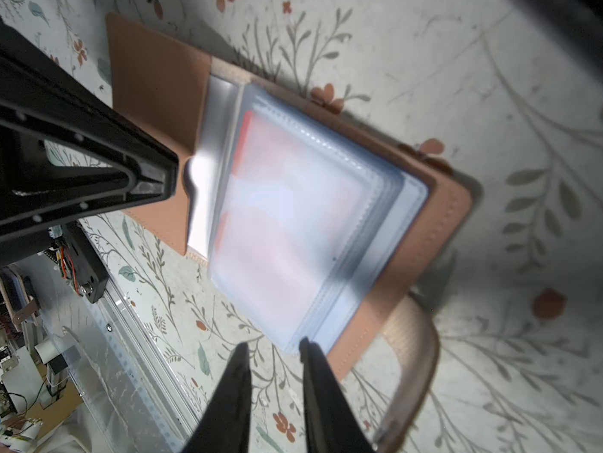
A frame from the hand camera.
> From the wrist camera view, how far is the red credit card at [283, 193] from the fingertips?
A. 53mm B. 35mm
A. 53mm
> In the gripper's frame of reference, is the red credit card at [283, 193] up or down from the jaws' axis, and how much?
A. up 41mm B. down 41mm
A. up 41mm
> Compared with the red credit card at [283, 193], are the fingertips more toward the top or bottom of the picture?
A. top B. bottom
B. bottom
